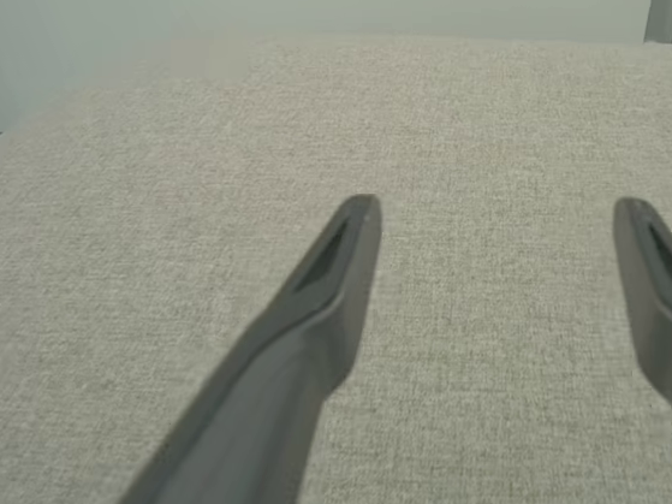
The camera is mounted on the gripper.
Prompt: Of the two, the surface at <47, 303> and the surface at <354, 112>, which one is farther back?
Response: surface at <354, 112>

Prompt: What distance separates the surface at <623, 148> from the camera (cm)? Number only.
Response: 26.2

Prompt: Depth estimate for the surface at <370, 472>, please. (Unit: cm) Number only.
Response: 18.1

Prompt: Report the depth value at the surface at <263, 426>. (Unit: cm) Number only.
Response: 7.2

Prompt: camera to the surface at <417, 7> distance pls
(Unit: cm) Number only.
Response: 68.2

